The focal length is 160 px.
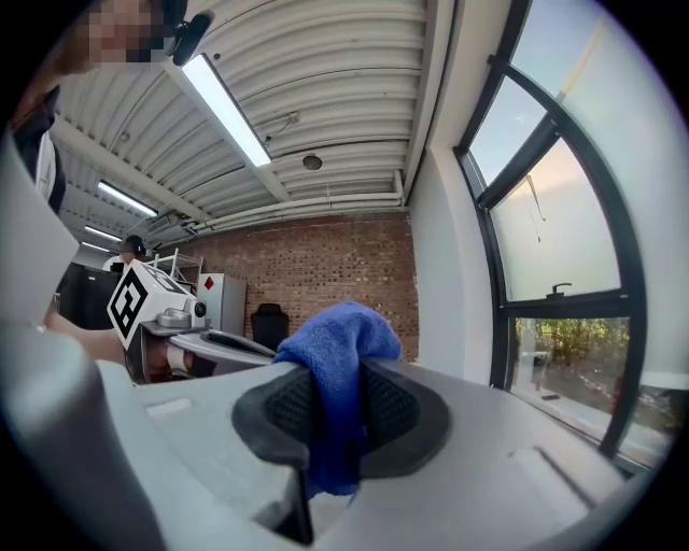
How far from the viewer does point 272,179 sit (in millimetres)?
1937

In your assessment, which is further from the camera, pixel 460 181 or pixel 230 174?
pixel 230 174

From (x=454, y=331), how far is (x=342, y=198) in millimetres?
1949

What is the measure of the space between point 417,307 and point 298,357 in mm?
2262

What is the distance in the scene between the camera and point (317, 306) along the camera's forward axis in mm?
2272

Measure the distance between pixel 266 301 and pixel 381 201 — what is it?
226.7 centimetres

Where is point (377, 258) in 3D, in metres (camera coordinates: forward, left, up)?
(2.267, -0.456, 0.231)

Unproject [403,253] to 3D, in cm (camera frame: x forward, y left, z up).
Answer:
(223.0, -82.7, 31.0)

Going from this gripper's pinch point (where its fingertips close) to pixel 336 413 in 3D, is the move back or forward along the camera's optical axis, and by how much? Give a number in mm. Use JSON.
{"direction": "back", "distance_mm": 25}

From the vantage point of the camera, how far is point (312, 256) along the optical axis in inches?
94.75

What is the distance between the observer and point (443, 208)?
4.067ft

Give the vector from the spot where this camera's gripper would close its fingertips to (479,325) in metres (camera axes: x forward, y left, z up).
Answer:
(0.825, -0.960, -0.305)

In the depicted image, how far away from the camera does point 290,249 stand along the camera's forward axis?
97.73 inches

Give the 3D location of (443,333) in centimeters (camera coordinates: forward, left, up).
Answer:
(129.9, -88.8, -52.7)

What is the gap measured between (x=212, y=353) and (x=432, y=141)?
6.406ft

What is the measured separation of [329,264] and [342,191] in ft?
3.901

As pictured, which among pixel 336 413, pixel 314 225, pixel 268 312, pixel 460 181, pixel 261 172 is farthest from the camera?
pixel 314 225

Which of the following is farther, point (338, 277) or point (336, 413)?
point (338, 277)

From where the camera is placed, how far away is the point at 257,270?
2.497 metres

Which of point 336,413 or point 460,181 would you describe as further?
point 460,181

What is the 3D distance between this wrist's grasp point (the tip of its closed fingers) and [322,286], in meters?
2.228

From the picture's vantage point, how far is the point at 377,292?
2.188 meters

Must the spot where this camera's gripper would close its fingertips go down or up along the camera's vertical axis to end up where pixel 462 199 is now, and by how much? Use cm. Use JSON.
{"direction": "up", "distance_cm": 68.4}

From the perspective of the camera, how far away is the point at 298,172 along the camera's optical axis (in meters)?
2.004

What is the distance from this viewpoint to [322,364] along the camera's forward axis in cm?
8.2

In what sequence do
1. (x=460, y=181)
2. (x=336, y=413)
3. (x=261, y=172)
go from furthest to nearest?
(x=261, y=172)
(x=460, y=181)
(x=336, y=413)

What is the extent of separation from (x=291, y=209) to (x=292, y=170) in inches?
21.95
